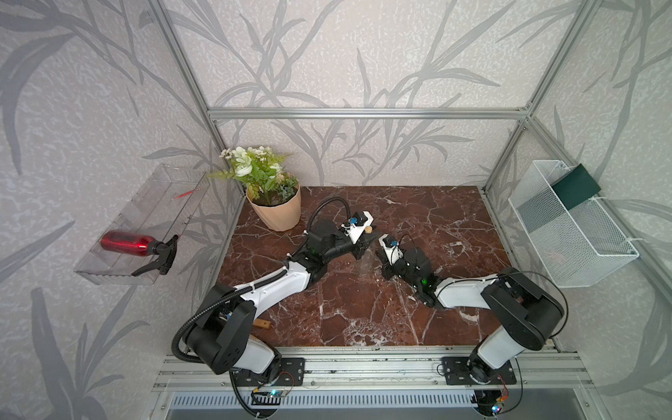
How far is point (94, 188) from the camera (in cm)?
57.0
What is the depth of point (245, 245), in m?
1.036
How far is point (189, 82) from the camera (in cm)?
84.9
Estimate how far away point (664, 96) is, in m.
0.569
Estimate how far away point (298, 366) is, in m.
0.753
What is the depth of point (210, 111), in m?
0.948
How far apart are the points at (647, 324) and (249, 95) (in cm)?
130.3
